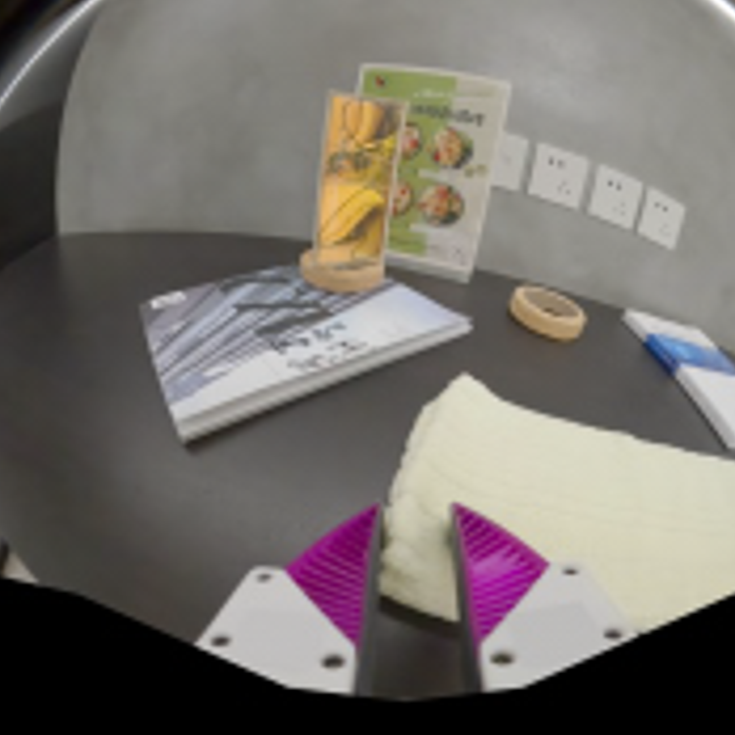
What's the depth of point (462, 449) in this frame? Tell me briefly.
Roughly 24.3 centimetres from the viewpoint.
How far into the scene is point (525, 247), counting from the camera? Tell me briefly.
The depth is 53.4 centimetres.
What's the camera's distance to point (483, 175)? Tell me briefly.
That's 44.2 centimetres.
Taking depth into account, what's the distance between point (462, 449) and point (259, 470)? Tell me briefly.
Roughly 13.6 centimetres in a straight line.
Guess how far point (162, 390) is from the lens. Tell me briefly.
The depth is 27.2 centimetres.
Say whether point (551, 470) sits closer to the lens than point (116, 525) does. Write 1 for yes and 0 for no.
0
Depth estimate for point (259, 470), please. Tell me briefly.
Estimated at 22.4 centimetres.
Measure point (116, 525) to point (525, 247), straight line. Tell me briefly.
Close to 62.1 centimetres.
